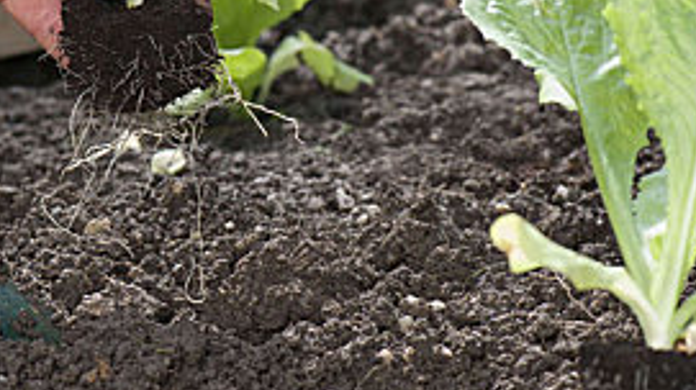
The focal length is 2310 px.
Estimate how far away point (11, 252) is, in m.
0.863
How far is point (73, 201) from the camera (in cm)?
90.2
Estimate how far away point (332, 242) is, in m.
0.842
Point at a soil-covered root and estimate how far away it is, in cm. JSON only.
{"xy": [137, 50], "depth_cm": 83.4}
